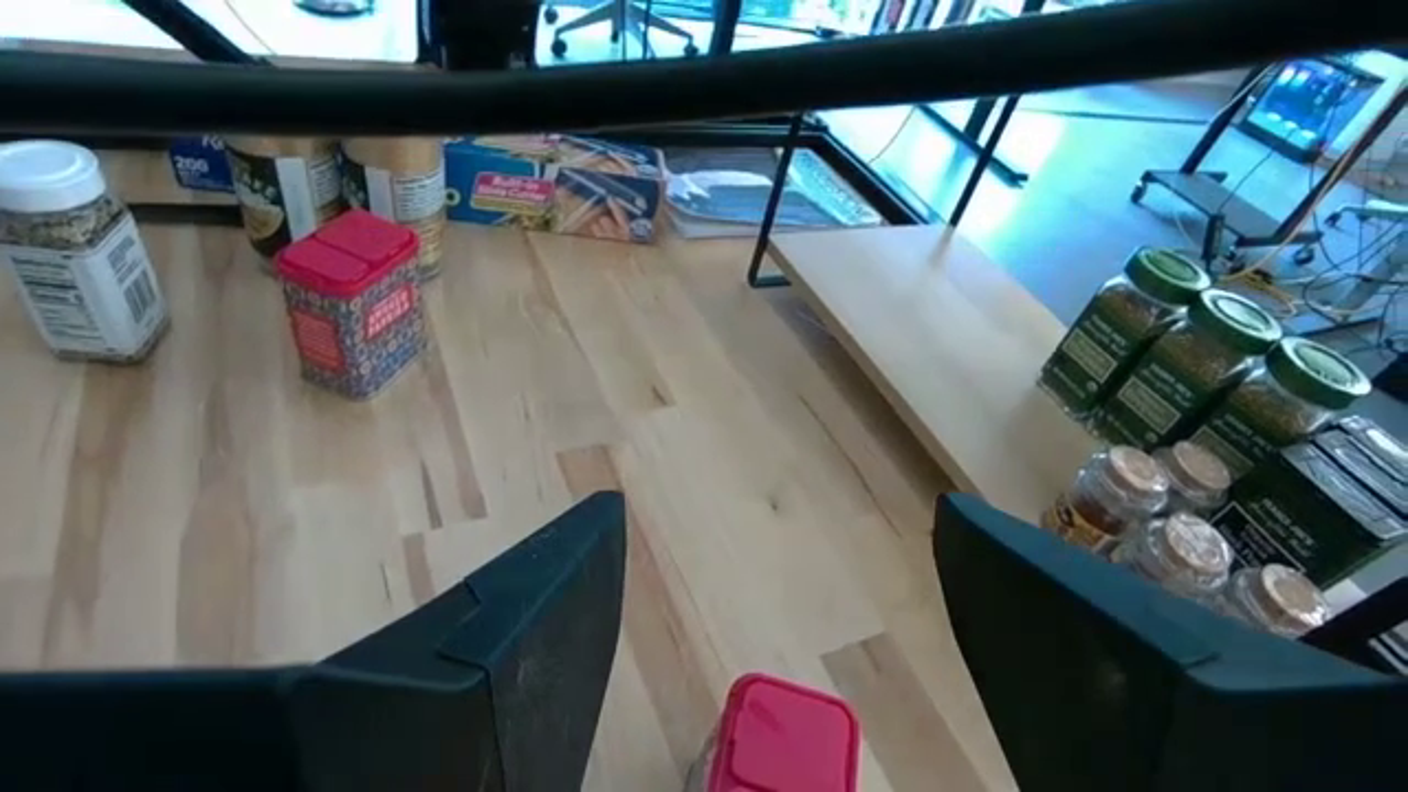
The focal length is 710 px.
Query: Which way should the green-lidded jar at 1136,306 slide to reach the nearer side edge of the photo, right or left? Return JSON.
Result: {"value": "right"}
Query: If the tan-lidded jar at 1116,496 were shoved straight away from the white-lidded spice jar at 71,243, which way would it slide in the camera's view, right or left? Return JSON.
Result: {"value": "right"}
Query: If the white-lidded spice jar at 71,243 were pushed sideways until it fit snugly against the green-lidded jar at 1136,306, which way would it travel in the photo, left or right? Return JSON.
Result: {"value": "right"}
